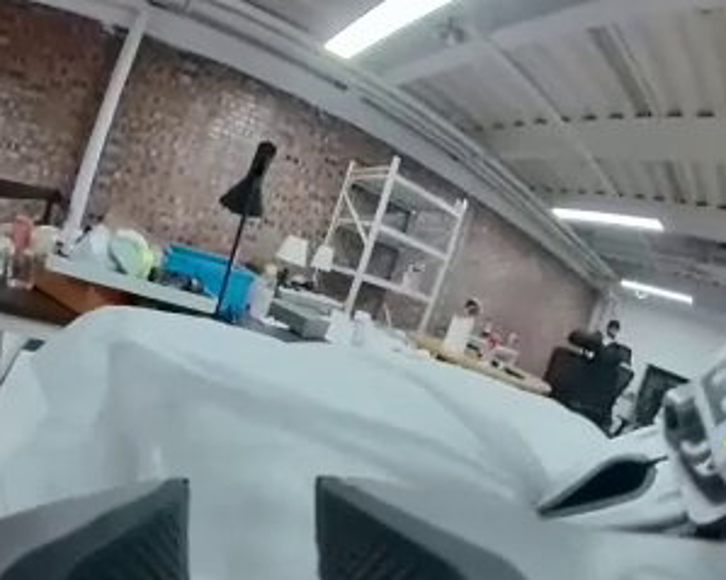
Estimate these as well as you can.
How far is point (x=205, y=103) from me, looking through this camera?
approx. 2.571 metres

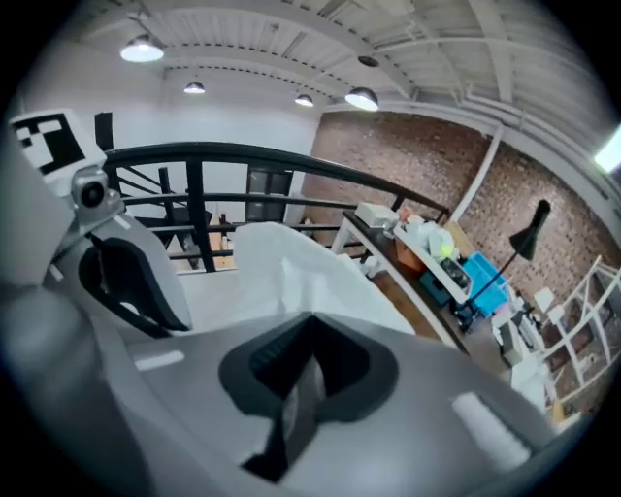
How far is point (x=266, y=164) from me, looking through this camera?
approx. 0.567 metres

